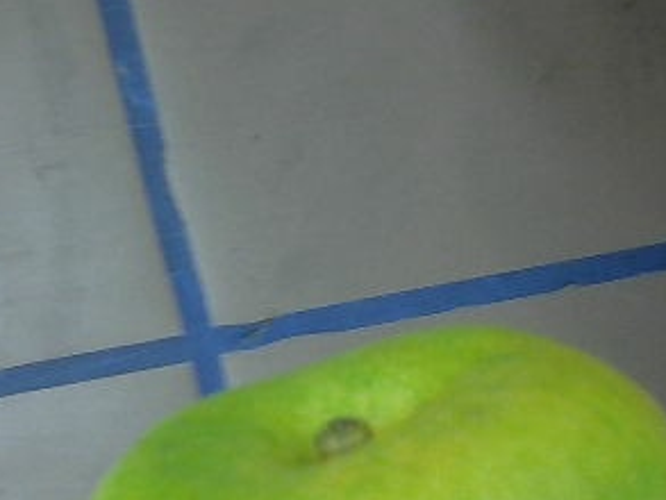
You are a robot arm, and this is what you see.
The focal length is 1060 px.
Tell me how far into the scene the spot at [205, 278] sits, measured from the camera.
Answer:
34.3 centimetres
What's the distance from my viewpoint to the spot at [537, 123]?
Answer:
32.7 centimetres
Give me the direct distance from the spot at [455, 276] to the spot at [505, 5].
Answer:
8.8 centimetres
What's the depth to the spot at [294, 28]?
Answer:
31.4 centimetres
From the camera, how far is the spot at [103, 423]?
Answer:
36.2 centimetres
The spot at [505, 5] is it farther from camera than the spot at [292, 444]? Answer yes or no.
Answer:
yes
